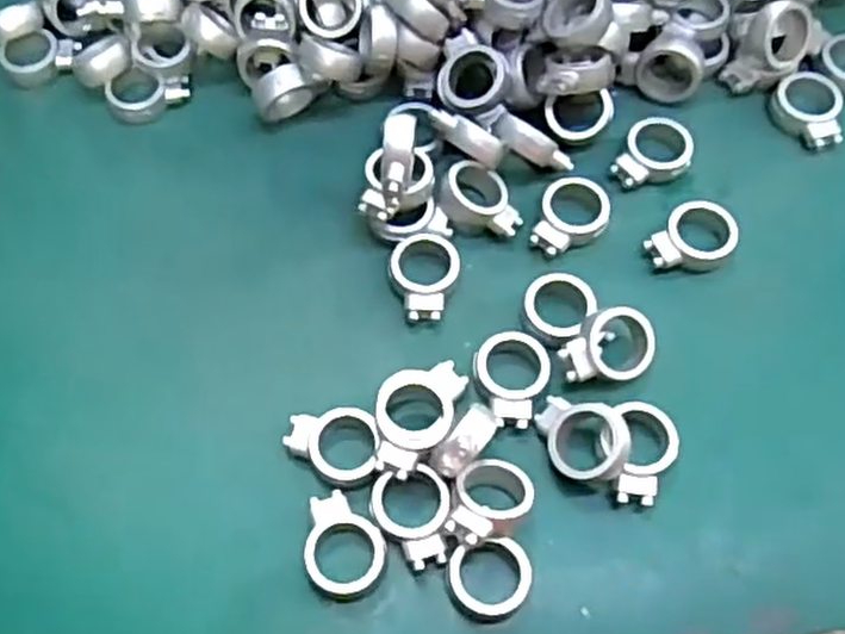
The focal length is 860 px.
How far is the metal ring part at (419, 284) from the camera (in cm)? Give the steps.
Opposite edges: (423, 232), (423, 323)
True size ≈ 3.4 cm
Apparent size = 323 - 232 = 91 px
Distance = focal length × true size / apparent size = 860 × 3.4 / 91 = 32.1 cm
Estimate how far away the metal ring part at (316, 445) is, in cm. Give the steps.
Opposite edges: (283, 444), (380, 444)
True size ≈ 3.3 cm
Apparent size = 380 - 283 = 97 px
Distance = focal length × true size / apparent size = 860 × 3.3 / 97 = 29.3 cm
